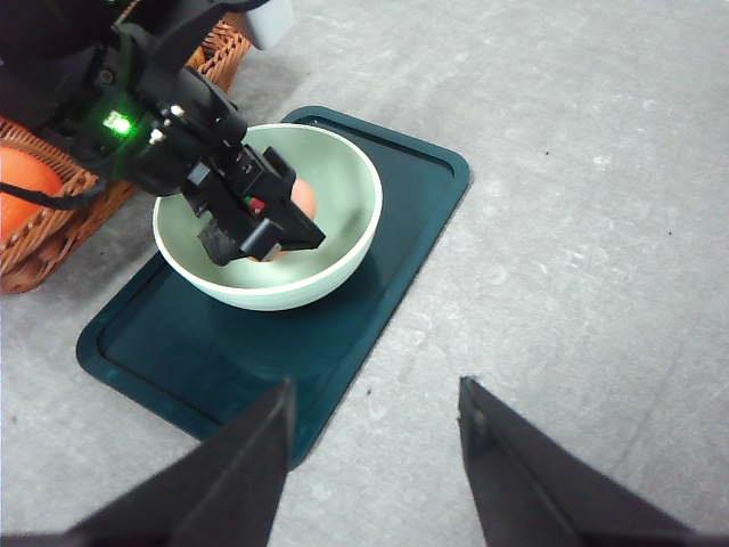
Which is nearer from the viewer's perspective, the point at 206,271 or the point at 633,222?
the point at 206,271

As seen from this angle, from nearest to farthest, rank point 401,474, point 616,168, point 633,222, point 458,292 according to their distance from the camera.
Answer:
point 401,474, point 458,292, point 633,222, point 616,168

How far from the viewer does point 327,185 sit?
0.35 metres

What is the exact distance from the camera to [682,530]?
0.220 ft

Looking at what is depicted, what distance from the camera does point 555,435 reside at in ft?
0.94

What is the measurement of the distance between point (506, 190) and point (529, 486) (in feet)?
1.09

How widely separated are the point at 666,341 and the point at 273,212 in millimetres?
248

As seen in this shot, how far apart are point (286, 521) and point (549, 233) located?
0.25 meters

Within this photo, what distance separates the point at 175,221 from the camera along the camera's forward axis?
1.017 feet

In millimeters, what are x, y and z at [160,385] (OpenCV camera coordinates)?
(-127, 67, 306)

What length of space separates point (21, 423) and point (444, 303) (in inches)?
10.32

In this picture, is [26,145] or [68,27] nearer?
[68,27]

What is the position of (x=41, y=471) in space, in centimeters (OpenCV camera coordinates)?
(-18.3, 10.9, 28.3)

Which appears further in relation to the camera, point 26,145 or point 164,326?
point 26,145

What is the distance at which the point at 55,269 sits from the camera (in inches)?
14.11

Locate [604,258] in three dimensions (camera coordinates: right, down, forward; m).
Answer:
(0.157, -0.010, 0.353)

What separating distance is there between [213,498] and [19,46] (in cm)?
19.0

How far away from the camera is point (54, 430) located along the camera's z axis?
11.65 inches

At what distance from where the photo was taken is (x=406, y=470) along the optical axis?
27.9 centimetres

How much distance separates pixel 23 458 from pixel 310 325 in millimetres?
175

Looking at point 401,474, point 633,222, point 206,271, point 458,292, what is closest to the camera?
point 401,474

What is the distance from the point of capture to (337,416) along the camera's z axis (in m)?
0.30

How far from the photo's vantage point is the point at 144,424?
297 mm
